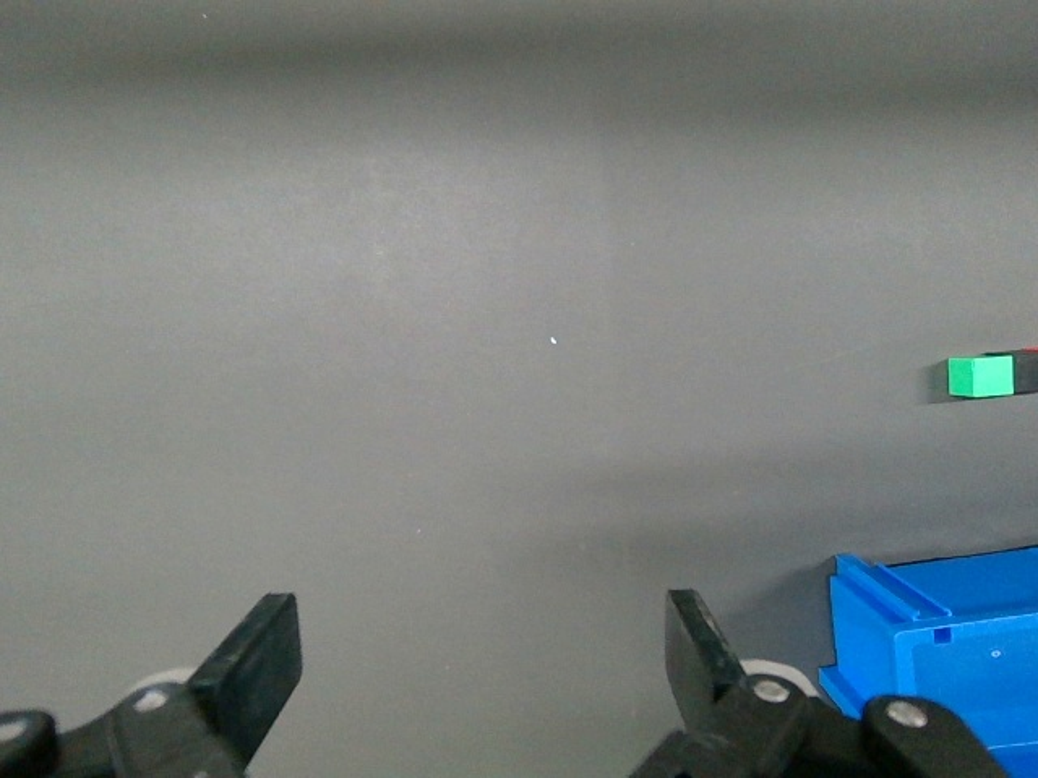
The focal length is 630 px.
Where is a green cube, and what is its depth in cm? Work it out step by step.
Position in the image: (975, 376)
Opposite edges: (980, 356), (982, 397)
Apparent size = √((982 − 980)² + (397 − 356)²) = 41 px
Actual size ≈ 3.7 cm
Distance from the camera = focal length × actual size / apparent size = 630 × 3.7 / 41 = 56.9 cm
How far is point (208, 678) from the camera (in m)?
0.116
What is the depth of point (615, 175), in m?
0.570
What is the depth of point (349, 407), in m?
0.594
